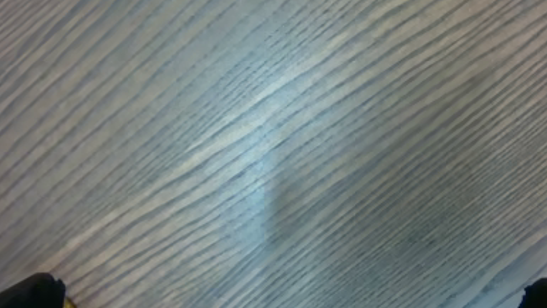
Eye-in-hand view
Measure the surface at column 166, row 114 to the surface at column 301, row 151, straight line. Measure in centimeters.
Around 8.5 cm, point to point.
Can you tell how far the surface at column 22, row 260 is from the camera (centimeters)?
Its depth is about 29.9 cm.
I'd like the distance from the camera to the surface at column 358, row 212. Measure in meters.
Roughly 0.271 m.
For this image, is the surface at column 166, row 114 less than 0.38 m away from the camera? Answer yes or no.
yes
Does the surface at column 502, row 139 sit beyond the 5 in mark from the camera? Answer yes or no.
yes
